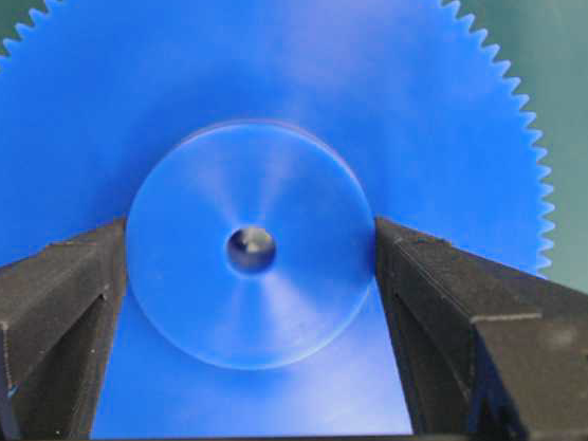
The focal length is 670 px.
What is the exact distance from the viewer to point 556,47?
242mm

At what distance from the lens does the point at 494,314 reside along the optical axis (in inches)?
3.97

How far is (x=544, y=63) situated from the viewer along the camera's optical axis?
244mm

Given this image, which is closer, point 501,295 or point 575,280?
point 501,295

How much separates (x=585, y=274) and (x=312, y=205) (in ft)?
0.507

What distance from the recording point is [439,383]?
13.0 cm

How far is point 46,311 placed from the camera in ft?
0.381

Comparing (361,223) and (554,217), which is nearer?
(361,223)

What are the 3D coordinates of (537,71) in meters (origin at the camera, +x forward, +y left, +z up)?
(0.245, -0.088, 0.054)

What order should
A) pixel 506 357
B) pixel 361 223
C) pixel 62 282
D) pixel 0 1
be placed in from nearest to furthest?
pixel 506 357, pixel 62 282, pixel 361 223, pixel 0 1

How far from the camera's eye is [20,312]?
0.347 ft

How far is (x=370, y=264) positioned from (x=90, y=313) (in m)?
0.068

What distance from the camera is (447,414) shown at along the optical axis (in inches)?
4.93

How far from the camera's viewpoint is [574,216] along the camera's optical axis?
0.262 metres

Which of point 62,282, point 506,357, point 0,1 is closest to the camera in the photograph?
point 506,357

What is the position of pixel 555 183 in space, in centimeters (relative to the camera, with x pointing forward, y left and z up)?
(25.7, -9.9, 1.4)

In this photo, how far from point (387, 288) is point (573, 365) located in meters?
0.065

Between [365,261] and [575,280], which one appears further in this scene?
[575,280]

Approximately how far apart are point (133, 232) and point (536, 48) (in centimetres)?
16.2

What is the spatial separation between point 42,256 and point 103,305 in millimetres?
19

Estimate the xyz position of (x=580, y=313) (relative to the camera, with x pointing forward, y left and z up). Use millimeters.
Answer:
(98, -41, -13)

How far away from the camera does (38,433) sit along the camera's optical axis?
122mm
